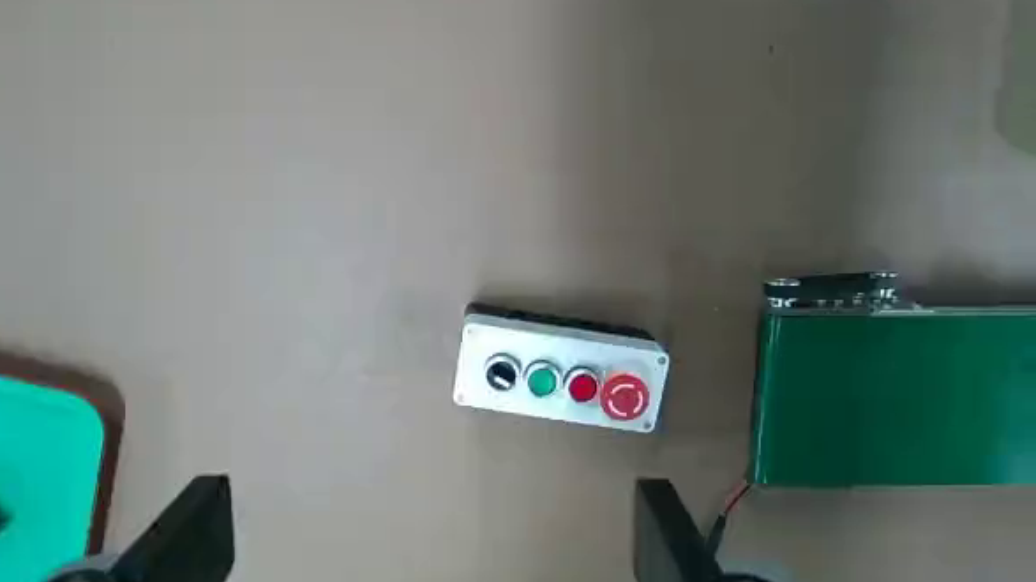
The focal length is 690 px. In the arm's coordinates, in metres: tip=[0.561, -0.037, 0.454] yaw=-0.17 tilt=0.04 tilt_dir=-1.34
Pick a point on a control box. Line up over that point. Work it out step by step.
Control box: at (563, 373)
Where the gripper would land: (464, 238)
Error right in the image ≈ 0.081 m
Error up in the image ≈ -0.102 m
Image right, in the arm's axes = (cos(yaw), sin(yaw)) = (cos(-0.17), sin(-0.17)) = (0.986, -0.169)
Image up, in the arm's axes = (-sin(yaw), cos(yaw)) = (0.169, 0.986)
Move = error right · image right + error up · image up = 0.081 · (0.986, -0.169) + (-0.102) · (0.169, 0.986) = (0.063, -0.114) m
Target = tip + move = (0.561, -0.037) + (0.063, -0.114) = (0.624, -0.151) m
Length of the move = √(0.063² + (-0.114)²) = 0.130 m
Lined up already (within 0.02 m)? 0.130 ≥ 0.02, so no
